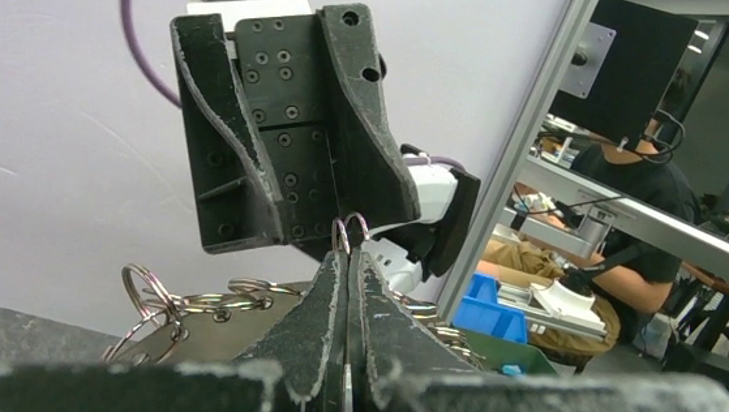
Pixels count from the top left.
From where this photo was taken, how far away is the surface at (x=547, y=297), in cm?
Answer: 143.6 centimetres.
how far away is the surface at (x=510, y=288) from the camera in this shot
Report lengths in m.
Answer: 1.487 metres.
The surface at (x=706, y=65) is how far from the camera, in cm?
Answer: 476.0 centimetres.
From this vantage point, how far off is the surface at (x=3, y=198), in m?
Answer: 0.748 metres.
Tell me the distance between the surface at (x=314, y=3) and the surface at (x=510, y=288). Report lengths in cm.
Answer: 100.7 centimetres.
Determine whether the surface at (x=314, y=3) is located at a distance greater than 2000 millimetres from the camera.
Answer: No.
